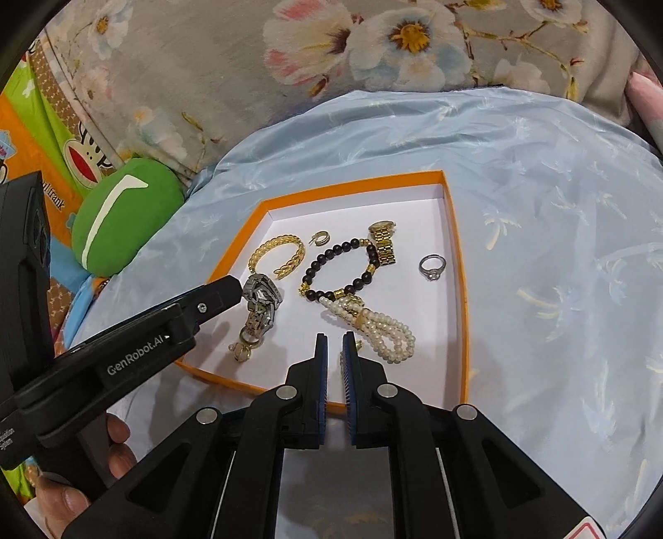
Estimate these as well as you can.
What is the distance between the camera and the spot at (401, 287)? 179 millimeters
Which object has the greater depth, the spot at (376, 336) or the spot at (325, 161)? the spot at (325, 161)
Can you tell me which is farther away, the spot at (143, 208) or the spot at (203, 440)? the spot at (143, 208)
